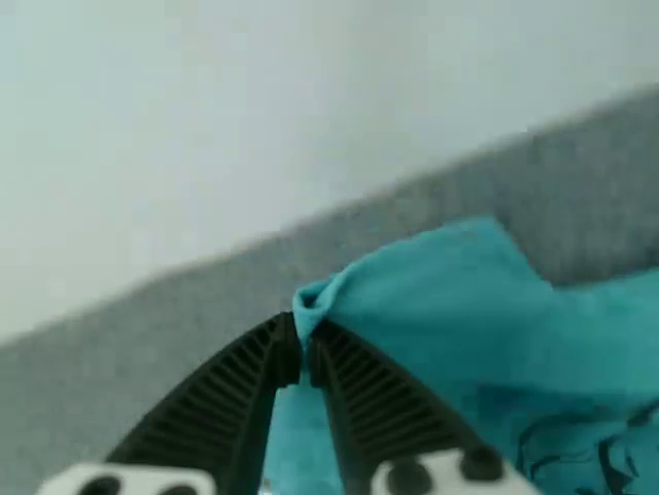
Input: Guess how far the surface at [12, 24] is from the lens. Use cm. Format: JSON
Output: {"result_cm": 20.2}
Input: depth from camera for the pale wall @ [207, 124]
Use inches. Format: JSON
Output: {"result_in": 10.5}
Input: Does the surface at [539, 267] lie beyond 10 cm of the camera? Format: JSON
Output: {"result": true}
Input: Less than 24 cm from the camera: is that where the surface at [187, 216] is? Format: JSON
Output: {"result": false}
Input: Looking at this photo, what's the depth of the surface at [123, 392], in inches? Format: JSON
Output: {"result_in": 11.6}
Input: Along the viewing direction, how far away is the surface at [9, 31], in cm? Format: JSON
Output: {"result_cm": 20.4}
